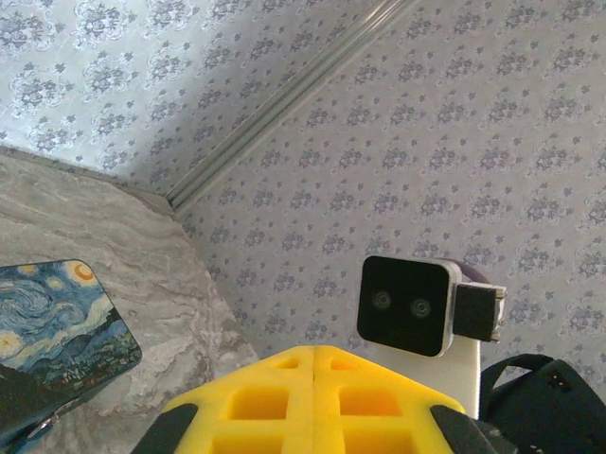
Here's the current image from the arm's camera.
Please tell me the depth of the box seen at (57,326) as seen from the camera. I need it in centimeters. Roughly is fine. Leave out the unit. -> 32
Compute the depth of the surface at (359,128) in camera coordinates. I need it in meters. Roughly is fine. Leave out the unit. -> 0.74
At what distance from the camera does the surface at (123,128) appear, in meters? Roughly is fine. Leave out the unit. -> 0.62
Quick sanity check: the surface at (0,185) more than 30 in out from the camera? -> No
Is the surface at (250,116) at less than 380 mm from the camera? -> No
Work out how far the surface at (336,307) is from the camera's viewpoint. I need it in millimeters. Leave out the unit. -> 720
